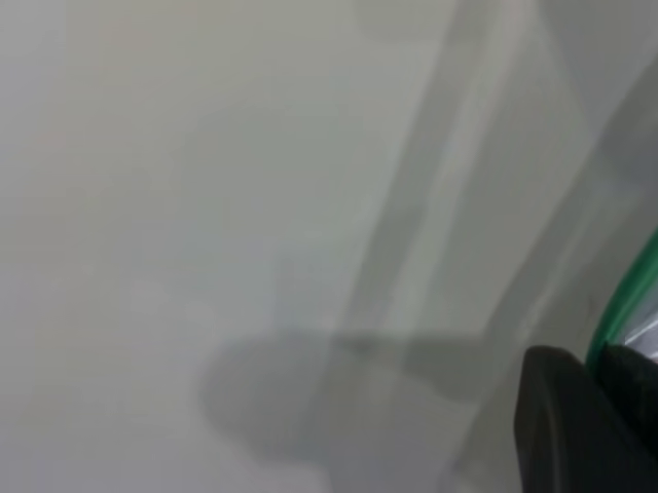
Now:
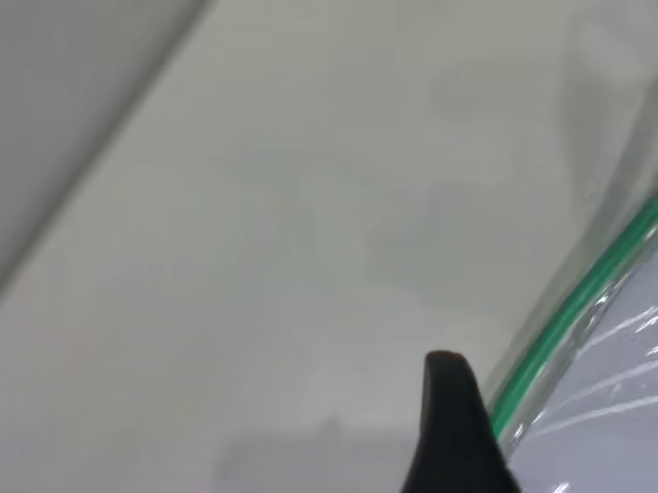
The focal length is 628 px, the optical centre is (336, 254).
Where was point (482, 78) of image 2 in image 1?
out of view
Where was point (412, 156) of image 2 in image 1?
out of view
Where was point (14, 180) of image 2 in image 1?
out of view
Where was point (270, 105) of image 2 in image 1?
out of view
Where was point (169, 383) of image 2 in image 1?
out of view
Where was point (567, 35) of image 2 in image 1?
out of view
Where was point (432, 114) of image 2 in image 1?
out of view
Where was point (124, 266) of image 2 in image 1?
out of view
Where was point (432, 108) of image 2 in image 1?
out of view
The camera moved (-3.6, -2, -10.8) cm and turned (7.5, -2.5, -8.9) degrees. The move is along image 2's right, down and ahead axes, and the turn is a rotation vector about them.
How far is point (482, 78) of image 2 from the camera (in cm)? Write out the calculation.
Same point in image 1: out of view, so can't triangulate
Depth by eye ≈ 33.2 cm
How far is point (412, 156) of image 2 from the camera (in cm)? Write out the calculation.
Same point in image 1: out of view, so can't triangulate
Depth by eye ≈ 32.2 cm
